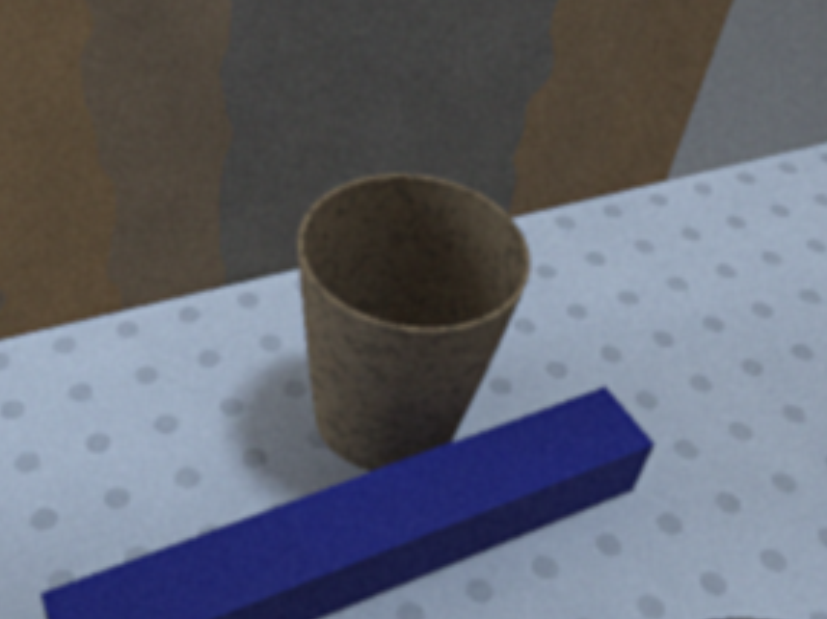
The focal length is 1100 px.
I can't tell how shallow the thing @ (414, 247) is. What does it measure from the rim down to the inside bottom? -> 55 mm
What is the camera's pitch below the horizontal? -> 45°
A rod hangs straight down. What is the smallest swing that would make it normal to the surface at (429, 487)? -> 0°
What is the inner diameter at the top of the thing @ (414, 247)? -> 47 mm
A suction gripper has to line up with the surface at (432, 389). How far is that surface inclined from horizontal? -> 83°
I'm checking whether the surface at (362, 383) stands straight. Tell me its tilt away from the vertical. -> 7°
